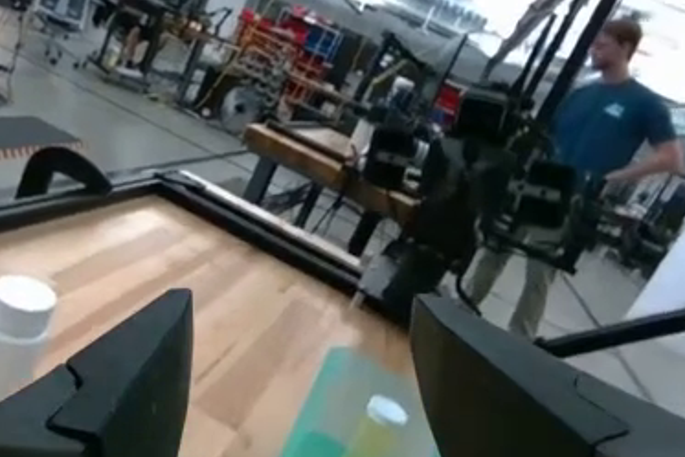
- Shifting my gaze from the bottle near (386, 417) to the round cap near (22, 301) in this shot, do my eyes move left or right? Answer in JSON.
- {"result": "left"}
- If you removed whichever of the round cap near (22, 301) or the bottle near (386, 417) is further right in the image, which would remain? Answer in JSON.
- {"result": "the round cap"}
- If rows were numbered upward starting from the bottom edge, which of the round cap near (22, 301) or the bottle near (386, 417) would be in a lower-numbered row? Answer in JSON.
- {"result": "the bottle"}
